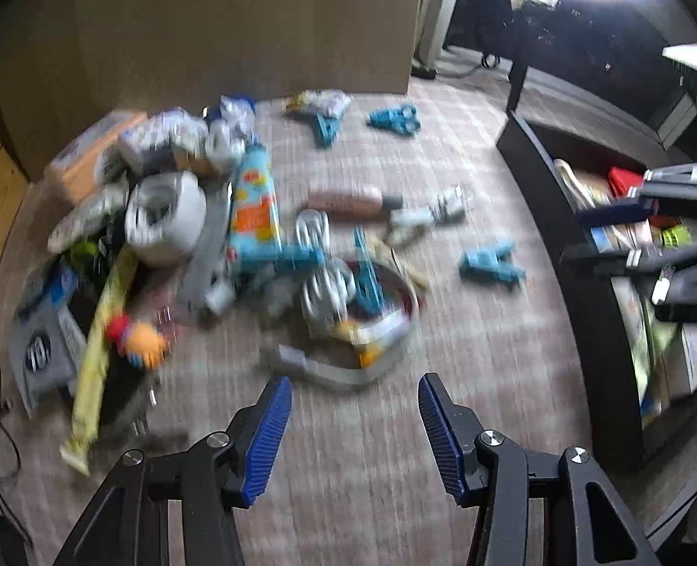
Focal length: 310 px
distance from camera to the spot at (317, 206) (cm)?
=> 22.9 cm
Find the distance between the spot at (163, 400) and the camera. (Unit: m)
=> 0.164 m
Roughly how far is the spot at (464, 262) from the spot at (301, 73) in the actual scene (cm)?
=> 26.1 cm
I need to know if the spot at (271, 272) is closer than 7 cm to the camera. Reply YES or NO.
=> NO
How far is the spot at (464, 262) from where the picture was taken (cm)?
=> 21.8 cm
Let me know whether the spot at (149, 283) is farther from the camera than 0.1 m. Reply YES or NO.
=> YES
